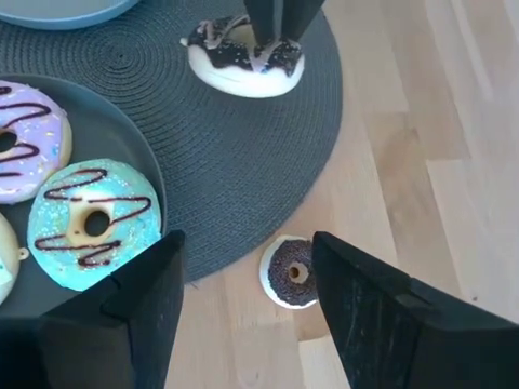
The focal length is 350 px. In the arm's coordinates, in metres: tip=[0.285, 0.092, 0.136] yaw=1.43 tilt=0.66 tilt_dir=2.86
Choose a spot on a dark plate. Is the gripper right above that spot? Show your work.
Dark plate: at (106, 135)
Going straight down, the gripper lands at: (212, 280)
Gap right in the image ≈ -0.080 m
Gap up in the image ≈ 0.099 m
Image right, in the arm's axes = (cos(yaw), sin(yaw)) = (cos(1.43), sin(1.43)) = (0.140, 0.990)
Image up, in the arm's axes = (-sin(yaw), cos(yaw)) = (-0.990, 0.140)
Move = gap right · image right + gap up · image up = -0.080 · (0.140, 0.990) + 0.099 · (-0.990, 0.140) = (-0.109, -0.065) m
Target = tip + move = (0.285, 0.092) + (-0.109, -0.065) = (0.176, 0.027) m
Distance to move = √((-0.109)² + (-0.065)²) = 0.127 m
Lined up (within 0.02 m)? 0.127 ≥ 0.02, so no
